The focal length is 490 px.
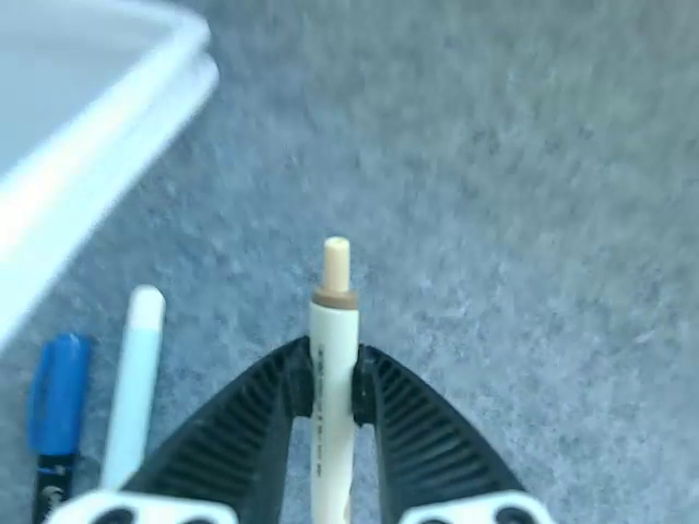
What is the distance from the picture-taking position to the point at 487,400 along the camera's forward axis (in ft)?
0.601

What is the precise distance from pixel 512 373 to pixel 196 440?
12.9cm

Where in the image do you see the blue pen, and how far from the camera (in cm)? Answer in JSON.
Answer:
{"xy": [57, 382], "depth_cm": 17.5}

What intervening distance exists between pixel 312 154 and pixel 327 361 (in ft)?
0.344

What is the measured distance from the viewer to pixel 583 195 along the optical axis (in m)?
0.198

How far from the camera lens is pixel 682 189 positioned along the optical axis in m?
0.200

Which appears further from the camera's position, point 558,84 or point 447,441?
point 558,84

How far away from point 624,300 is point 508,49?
4.50 inches

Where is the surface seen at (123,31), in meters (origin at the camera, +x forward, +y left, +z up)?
(0.208, 0.101, 0.098)

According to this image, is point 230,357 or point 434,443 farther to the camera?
point 230,357

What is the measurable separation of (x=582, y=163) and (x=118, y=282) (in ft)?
0.622

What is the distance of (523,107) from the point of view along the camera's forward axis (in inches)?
8.07

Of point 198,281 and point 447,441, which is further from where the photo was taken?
point 198,281

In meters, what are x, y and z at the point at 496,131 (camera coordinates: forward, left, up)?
(0.203, -0.055, 0.054)

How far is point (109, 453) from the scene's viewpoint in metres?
0.172

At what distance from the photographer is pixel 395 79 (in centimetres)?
20.7

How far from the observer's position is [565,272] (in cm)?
19.2

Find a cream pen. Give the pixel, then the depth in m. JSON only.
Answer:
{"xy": [334, 316], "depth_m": 0.118}

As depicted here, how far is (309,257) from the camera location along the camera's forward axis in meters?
0.192
